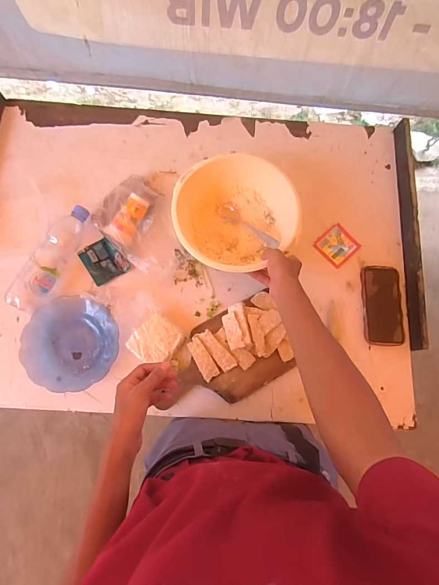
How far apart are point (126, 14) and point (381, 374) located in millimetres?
934

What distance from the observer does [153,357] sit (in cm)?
64.5

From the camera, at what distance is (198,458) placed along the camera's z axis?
0.443 m

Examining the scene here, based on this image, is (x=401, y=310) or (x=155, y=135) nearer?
(x=401, y=310)

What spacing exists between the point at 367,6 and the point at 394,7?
5.5 centimetres

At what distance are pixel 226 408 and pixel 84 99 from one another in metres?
2.023

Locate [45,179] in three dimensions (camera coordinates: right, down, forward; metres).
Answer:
(-0.384, -0.249, 0.736)

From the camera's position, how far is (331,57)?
2.614 feet

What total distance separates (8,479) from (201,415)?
3.864ft

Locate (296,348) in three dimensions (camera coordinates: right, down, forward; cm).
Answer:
(10.8, 7.8, 46.7)

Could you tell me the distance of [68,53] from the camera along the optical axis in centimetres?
83.9

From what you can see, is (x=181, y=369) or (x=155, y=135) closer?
(x=181, y=369)

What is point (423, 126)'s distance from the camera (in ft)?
6.052

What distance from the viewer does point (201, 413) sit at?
657mm

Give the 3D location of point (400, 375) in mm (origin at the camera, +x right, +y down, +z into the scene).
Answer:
(367, 168, 678)

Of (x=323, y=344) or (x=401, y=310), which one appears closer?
(x=323, y=344)

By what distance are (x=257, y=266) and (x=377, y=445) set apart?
1.246 feet

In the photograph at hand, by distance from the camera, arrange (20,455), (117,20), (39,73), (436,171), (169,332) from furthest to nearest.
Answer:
(436,171) → (20,455) → (39,73) → (117,20) → (169,332)

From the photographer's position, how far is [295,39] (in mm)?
762

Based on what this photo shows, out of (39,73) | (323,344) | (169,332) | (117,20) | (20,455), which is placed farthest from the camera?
(20,455)

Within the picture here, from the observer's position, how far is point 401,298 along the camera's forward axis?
2.341 ft

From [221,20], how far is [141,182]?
39.8 cm

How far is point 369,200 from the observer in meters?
0.777
